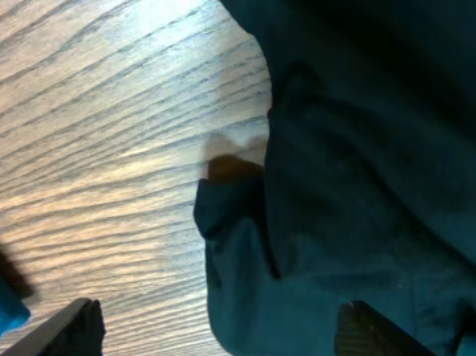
The sideways correction needed to align the end effector with the cloth near x=443, y=201 is 8 cm right.
To be level with the cloth near x=443, y=201, the gripper must still advance 6 cm.
